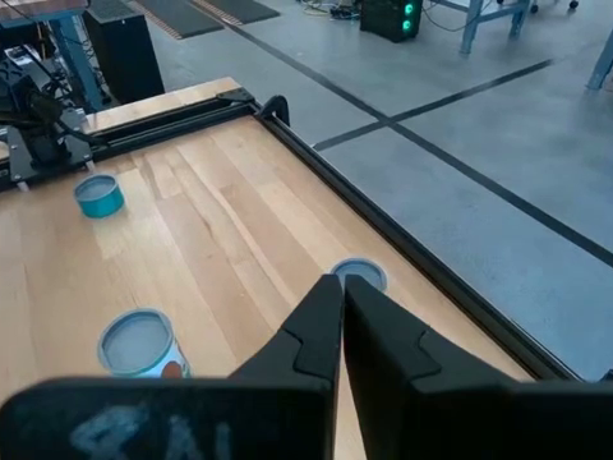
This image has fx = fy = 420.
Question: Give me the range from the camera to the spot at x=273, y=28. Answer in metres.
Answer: It's 3.817 metres away.

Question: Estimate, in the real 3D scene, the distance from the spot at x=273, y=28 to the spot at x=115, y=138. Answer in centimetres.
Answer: Best guess: 351.3 centimetres.

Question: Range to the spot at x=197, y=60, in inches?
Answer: I'd estimate 130.4 inches.

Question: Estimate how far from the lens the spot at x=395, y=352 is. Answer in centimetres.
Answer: Depth: 6.6 centimetres.

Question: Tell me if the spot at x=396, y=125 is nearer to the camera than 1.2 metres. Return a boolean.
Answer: False

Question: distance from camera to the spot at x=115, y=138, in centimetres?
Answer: Depth: 75.5 centimetres.

